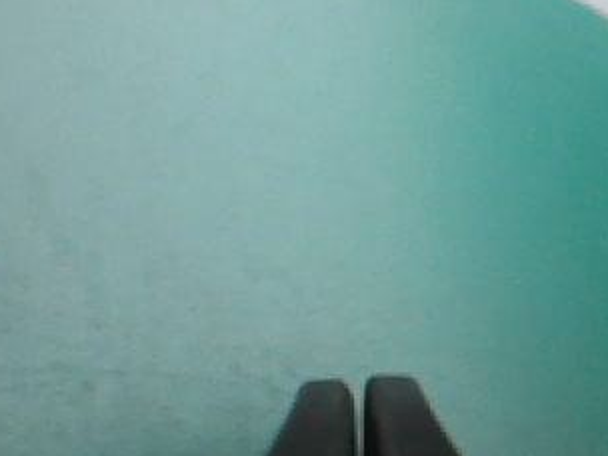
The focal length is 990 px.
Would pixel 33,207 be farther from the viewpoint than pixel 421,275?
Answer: No
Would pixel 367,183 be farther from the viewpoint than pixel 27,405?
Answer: Yes
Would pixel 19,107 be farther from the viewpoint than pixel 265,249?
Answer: No
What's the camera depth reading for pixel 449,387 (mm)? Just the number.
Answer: 511
